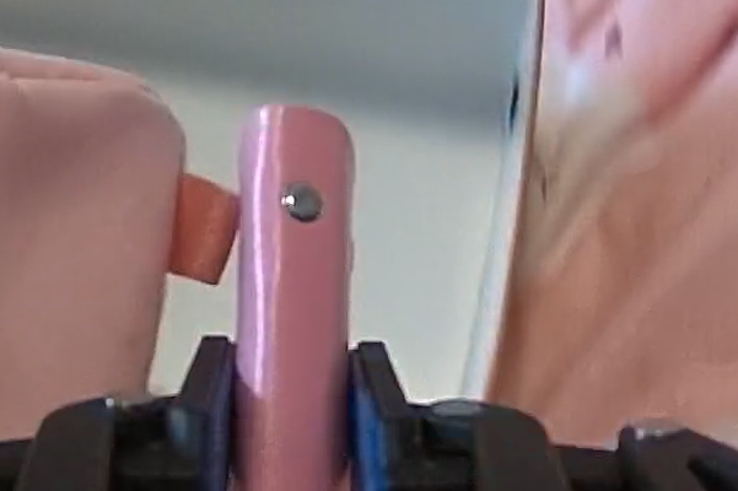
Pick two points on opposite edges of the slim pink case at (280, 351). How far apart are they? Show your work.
Real span ≈ 1.6 cm
Opposite edges: (237, 350), (347, 353)
Apparent span = √((347 - 237)² + (353 - 350)²) = 110 px
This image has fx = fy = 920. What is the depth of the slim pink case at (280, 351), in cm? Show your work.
Distance from the camera = focal length × real span / apparent span = 920 × 1.6 / 110 = 13.4 cm
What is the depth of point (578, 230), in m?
0.393
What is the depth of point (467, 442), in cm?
9.9
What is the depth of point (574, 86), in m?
0.445
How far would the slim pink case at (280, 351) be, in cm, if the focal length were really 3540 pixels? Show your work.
Distance from the camera = focal length × real span / apparent span = 3540 × 1.6 / 110 = 51.5 cm
